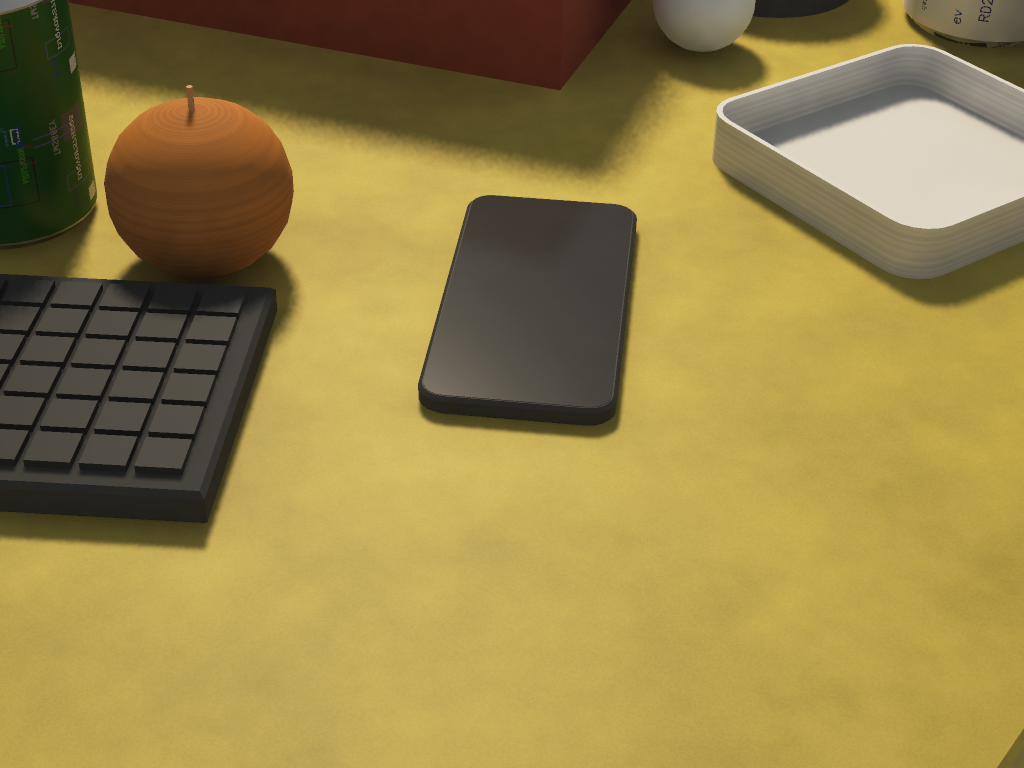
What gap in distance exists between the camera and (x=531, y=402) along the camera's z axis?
0.60 metres

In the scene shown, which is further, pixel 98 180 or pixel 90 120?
pixel 90 120

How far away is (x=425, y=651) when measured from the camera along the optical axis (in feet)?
1.67

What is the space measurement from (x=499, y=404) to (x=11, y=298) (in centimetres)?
19.6

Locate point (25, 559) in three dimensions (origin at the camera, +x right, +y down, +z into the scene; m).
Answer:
(-0.160, 0.058, 0.538)

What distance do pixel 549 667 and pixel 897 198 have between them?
0.33 metres

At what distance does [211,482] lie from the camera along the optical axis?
1.820 ft

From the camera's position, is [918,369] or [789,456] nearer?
[789,456]

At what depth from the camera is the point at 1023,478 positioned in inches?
22.90

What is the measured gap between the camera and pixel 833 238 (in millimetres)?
713

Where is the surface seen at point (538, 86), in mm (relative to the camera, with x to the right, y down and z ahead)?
(13, -151, 830)

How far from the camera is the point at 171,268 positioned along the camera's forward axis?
656mm

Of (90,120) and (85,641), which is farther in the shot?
(90,120)

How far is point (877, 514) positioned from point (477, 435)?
14.4cm

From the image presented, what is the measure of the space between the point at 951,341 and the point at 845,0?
33.6cm

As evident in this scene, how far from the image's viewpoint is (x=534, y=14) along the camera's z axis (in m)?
0.81

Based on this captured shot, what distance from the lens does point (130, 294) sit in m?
0.64
